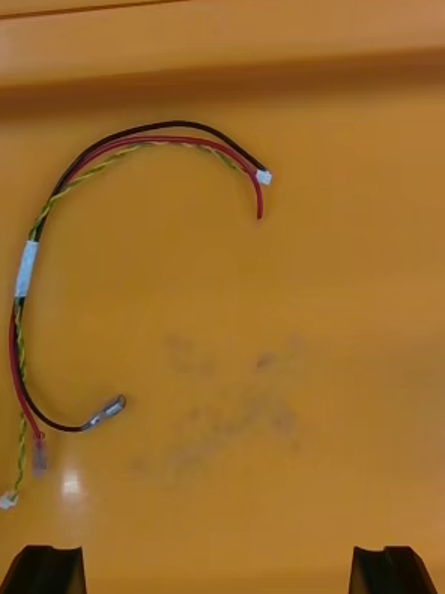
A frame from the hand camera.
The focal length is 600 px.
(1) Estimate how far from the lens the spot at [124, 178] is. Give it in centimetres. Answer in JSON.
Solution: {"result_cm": 21.6}
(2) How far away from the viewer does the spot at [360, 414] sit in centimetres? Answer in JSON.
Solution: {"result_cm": 25.3}
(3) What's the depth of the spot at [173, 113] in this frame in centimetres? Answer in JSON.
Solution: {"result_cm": 20.8}
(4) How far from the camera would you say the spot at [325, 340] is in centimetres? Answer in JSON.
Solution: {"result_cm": 24.1}
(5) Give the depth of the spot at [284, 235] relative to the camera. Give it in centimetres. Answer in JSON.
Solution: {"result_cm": 22.4}
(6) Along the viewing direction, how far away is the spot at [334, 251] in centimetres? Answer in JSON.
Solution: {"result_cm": 22.7}
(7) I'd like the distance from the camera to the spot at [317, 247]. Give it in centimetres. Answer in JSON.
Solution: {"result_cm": 22.6}
